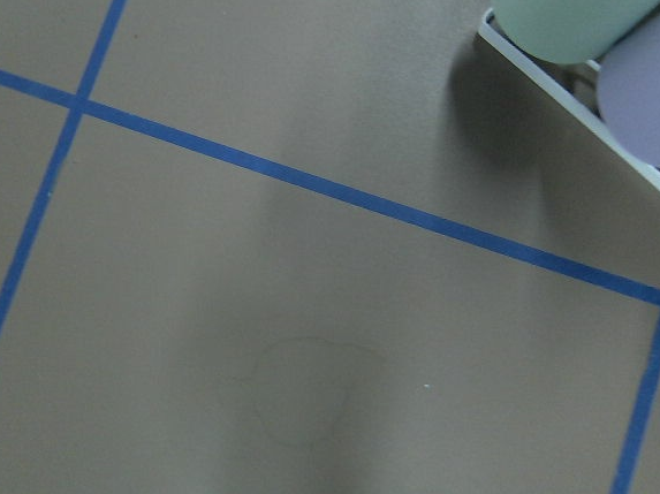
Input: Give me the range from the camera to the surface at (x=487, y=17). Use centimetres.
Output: 33.5 centimetres.
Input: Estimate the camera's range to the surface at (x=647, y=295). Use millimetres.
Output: 323 millimetres.
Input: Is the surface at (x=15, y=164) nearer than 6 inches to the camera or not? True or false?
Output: False.
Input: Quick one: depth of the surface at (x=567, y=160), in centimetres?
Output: 32.9 centimetres.
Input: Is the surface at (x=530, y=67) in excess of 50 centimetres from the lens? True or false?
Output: False.
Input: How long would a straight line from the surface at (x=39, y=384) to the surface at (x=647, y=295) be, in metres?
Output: 0.385 metres.
